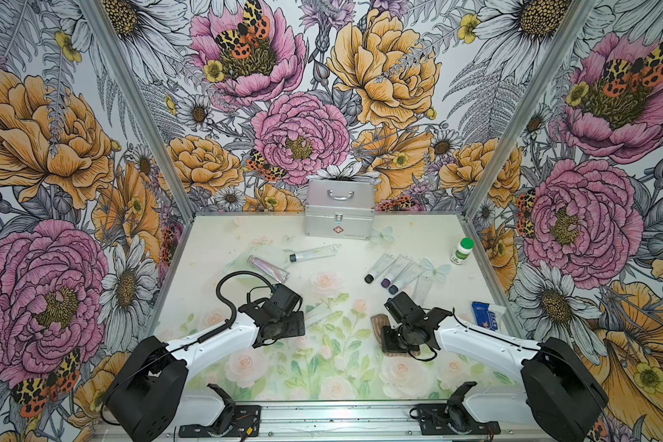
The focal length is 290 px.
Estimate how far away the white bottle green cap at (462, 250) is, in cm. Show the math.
Edge pixels: (455, 263), (470, 238)
Actual span: about 10.8 cm
Span in pixels = sqrt((470 - 455)^2 + (263 - 238)^2) = 29 px
Depth = focal length * actual span / span in pixels = 290 * 10.8 / 29 = 108.0 cm
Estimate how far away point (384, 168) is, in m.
1.105
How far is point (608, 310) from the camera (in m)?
0.681
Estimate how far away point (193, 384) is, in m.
0.814
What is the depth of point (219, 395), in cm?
66.4
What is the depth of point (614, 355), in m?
0.669
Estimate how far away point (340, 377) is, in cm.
83.2
